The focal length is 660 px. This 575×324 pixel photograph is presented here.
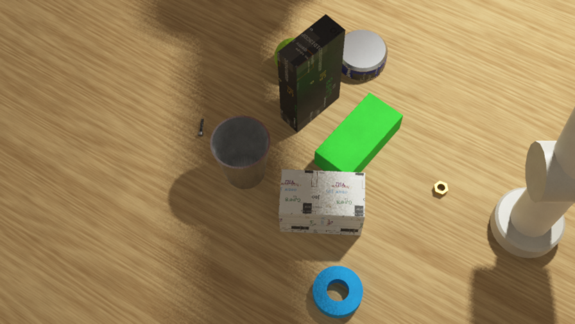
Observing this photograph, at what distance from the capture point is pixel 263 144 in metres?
0.999

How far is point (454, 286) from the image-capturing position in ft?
3.138

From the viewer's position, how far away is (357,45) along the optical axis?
3.626ft

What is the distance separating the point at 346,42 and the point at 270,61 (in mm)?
134

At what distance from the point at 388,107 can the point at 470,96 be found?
156mm

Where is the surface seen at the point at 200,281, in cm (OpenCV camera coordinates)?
(-12.7, 17.4, 96.7)

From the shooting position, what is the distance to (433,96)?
109.9 cm

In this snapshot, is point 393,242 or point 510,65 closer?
point 393,242

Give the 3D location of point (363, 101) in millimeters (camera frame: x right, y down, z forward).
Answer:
(120, -96, 1048)

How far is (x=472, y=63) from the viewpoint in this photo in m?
1.127

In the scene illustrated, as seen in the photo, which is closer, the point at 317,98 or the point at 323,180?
the point at 323,180

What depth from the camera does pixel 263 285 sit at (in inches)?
37.92

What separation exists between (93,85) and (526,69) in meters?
0.731

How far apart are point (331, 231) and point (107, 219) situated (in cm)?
34.1

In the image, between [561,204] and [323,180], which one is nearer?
[561,204]

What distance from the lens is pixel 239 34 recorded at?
116.4 cm

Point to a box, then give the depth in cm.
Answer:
[310,72], 95.2 cm

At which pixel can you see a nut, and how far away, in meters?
(440,192), 1.011 meters

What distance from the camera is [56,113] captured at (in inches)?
43.28
